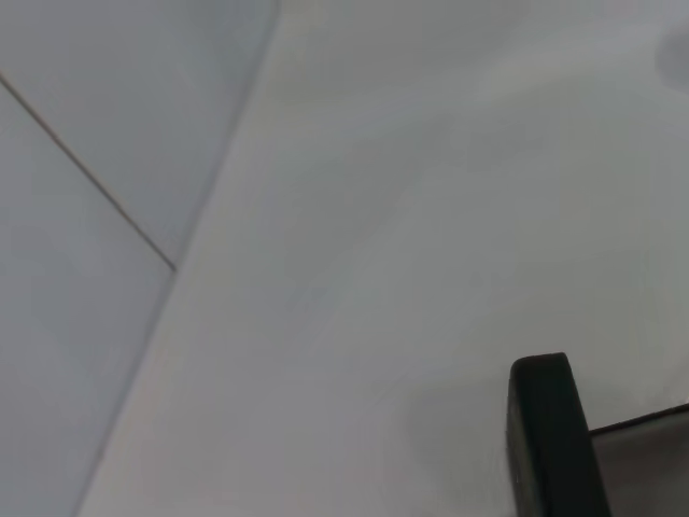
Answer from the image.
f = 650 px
depth from camera for the pale wall at (x=98, y=129)
In cm, please. Reply in plain English. Answer: Seen from the camera, the pale wall at (x=98, y=129) lies at a depth of 44.0 cm.
depth from camera for the surface at (x=533, y=227)
In cm, please. Reply in plain English. Answer: Seen from the camera, the surface at (x=533, y=227) lies at a depth of 41.0 cm.
depth from camera for the surface at (x=67, y=465)
In cm, please. Reply in plain English. Answer: Seen from the camera, the surface at (x=67, y=465) lies at a depth of 40.2 cm.
depth from camera for the surface at (x=486, y=191)
In cm, please. Reply in plain English. Answer: Seen from the camera, the surface at (x=486, y=191) lies at a depth of 44.8 cm.
depth from camera for the surface at (x=34, y=147)
In cm, please. Reply in plain English. Answer: Seen from the camera, the surface at (x=34, y=147) lies at a depth of 39.2 cm.
depth from camera for the surface at (x=124, y=338)
In cm, please. Reply in plain English. Answer: Seen from the camera, the surface at (x=124, y=338) lies at a depth of 45.2 cm.
What's the distance from my viewpoint to the surface at (x=267, y=41) in cm? Reply in plain English. Answer: The distance from the camera to the surface at (x=267, y=41) is 66.4 cm.
